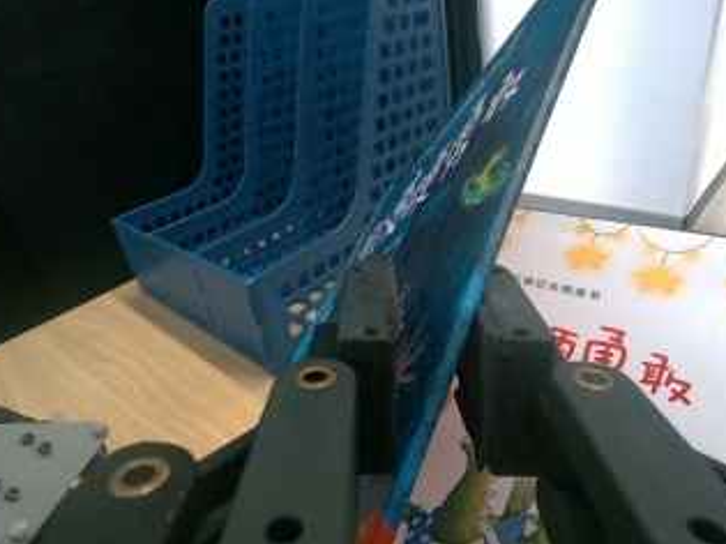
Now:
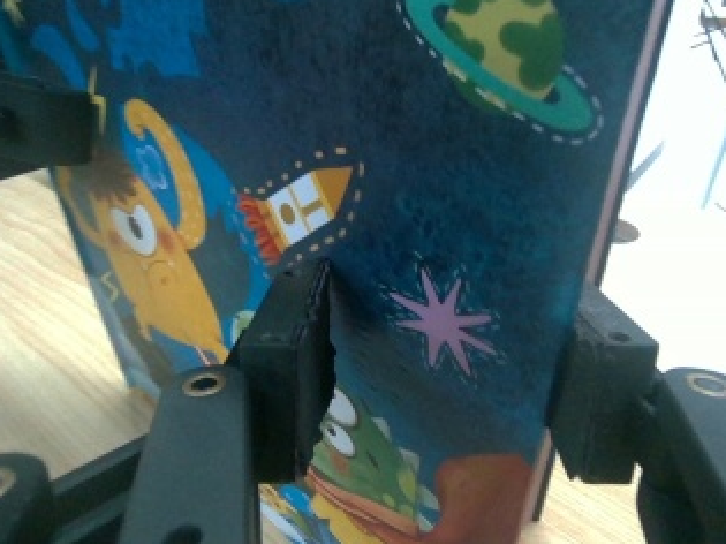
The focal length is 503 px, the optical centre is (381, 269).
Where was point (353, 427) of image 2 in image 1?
out of view
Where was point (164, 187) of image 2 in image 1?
hidden
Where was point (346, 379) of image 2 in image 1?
out of view
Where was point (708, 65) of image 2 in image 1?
out of view
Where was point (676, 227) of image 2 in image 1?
out of view
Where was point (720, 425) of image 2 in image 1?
on the gripper
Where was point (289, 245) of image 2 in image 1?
out of view
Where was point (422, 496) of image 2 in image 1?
out of view
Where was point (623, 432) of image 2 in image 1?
on the gripper
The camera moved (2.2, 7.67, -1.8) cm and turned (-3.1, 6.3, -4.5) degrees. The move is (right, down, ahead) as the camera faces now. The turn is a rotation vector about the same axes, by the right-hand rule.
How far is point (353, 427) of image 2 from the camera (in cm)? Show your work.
In image 1: out of view, so can't triangulate
Depth by eye ~ 11.8 cm
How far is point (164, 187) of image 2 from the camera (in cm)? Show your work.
In image 1: hidden, so can't triangulate
Depth by eye ~ 14.9 cm
